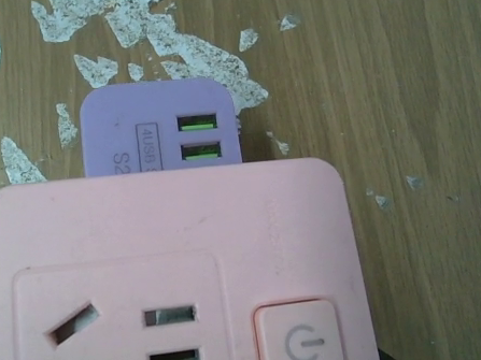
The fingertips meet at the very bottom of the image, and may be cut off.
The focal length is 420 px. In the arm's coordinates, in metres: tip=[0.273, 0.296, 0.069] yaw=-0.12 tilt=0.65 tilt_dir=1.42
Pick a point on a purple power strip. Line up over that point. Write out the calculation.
Purple power strip: at (154, 126)
Spot straight below the gripper: (185, 355)
Offset right in the image ≈ -0.009 m
Offset up in the image ≈ 0.065 m
Image right, in the arm's axes = (cos(yaw), sin(yaw)) = (cos(-0.12), sin(-0.12)) = (0.993, -0.120)
Image up, in the arm's axes = (-sin(yaw), cos(yaw)) = (0.120, 0.993)
Move = offset right * image right + offset up * image up = -0.009 * (0.993, -0.120) + 0.065 * (0.120, 0.993) = (-0.001, 0.066) m
New position = tip + move = (0.273, 0.296) + (-0.001, 0.066) = (0.272, 0.362) m
Length of the move = sqrt((-0.001)^2 + 0.066^2) = 0.066 m
Lined up already (within 0.02 m)? 0.066 >= 0.02, so no
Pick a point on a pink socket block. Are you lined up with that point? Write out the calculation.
Pink socket block: at (178, 317)
Spot straight below the gripper: (185, 355)
Offset right in the image ≈ -0.002 m
Offset up in the image ≈ 0.011 m
Image right, in the arm's axes = (cos(yaw), sin(yaw)) = (cos(-0.12), sin(-0.12)) = (0.993, -0.120)
Image up, in the arm's axes = (-sin(yaw), cos(yaw)) = (0.120, 0.993)
Move = offset right * image right + offset up * image up = -0.002 * (0.993, -0.120) + 0.011 * (0.120, 0.993) = (-0.001, 0.011) m
New position = tip + move = (0.273, 0.296) + (-0.001, 0.011) = (0.272, 0.307) m
Length of the move = sqrt((-0.001)^2 + 0.011^2) = 0.011 m
Lined up (within 0.02 m)? 0.011 < 0.02, so yes
